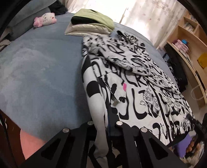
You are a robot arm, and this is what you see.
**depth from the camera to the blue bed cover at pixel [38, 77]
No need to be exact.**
about 7 in

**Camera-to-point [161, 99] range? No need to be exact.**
about 11 in

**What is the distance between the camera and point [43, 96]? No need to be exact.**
about 6 in

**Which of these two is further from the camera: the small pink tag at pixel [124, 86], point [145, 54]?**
point [145, 54]

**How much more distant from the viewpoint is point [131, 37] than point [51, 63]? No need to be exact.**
about 14 in

